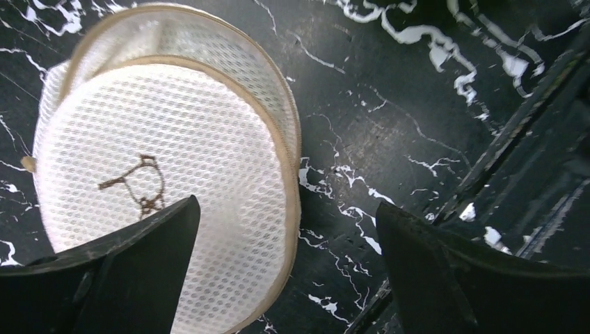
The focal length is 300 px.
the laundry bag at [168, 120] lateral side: left
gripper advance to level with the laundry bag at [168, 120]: 4.3 cm
